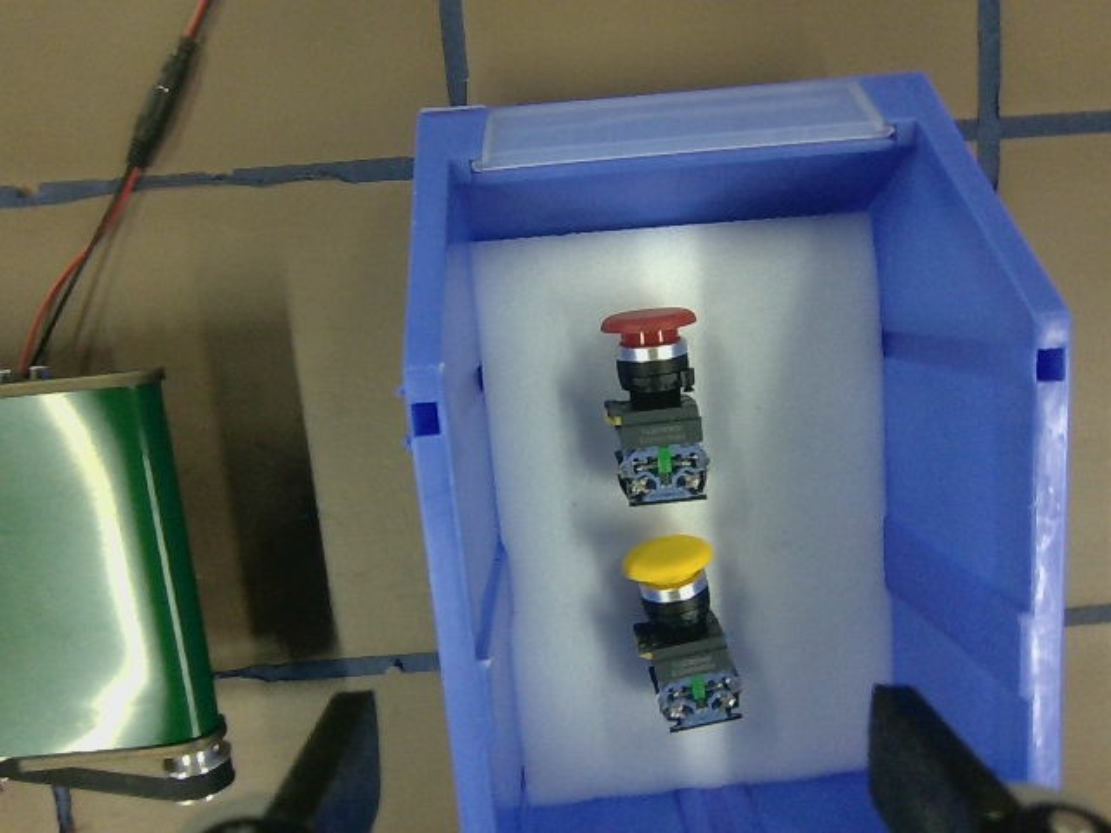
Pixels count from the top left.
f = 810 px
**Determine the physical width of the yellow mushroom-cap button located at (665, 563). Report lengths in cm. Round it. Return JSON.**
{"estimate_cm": 4}

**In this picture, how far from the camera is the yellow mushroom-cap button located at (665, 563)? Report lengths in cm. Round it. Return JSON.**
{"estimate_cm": 34}

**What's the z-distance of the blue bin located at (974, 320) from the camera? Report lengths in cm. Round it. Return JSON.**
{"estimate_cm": 28}

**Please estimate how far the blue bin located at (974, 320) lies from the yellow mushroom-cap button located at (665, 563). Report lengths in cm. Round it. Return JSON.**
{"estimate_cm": 15}

